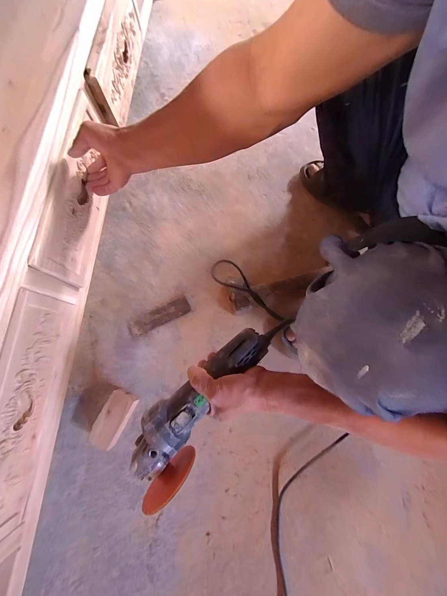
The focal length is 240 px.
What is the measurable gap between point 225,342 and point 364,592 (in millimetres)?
554

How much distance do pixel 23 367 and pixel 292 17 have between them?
54.0cm

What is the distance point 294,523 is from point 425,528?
27.4cm

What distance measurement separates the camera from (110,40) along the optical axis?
0.512m

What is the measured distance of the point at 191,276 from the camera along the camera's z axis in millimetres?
610

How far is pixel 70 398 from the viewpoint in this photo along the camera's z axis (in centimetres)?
54.0

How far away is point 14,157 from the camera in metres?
0.383

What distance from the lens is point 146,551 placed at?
1.590 ft

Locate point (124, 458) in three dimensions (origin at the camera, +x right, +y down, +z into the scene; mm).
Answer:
(-207, 342, 519)

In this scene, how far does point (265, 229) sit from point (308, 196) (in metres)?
0.149

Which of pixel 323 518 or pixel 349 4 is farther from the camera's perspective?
pixel 323 518

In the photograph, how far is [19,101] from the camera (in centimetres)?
40.3

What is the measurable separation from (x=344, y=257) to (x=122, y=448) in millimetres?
579

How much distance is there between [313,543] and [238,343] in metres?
0.484

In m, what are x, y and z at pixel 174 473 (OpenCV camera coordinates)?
(-0.071, 0.264, 0.365)

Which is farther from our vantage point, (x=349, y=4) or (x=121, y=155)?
(x=121, y=155)

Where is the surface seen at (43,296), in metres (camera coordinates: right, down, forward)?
(-0.299, -0.004, 0.408)

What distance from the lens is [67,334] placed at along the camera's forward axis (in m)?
0.479

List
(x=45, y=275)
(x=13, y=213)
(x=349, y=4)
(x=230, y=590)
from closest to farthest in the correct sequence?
(x=349, y=4) < (x=13, y=213) < (x=45, y=275) < (x=230, y=590)

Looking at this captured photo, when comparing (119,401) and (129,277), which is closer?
(119,401)

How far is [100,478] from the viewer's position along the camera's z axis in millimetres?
513

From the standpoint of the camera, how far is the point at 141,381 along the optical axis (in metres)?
0.550

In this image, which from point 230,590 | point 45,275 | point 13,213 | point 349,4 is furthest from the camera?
point 230,590
